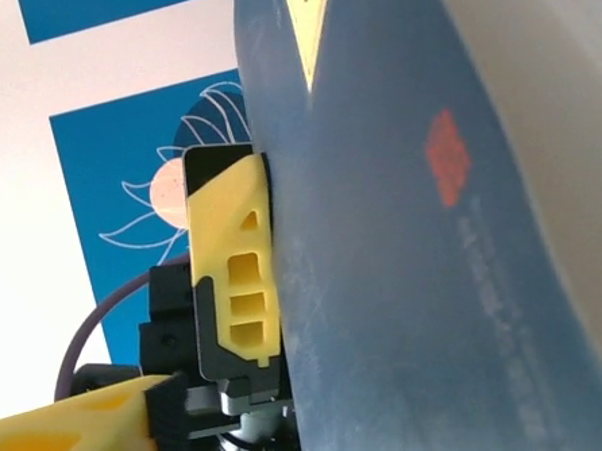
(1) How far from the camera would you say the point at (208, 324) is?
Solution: 16.6 centimetres
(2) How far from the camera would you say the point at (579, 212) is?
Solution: 3.6 centimetres
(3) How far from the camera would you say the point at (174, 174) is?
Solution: 78.2 centimetres
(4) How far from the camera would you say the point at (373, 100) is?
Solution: 6.4 centimetres
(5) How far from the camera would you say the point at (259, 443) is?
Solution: 22.8 centimetres
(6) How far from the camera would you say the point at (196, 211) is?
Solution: 16.8 centimetres
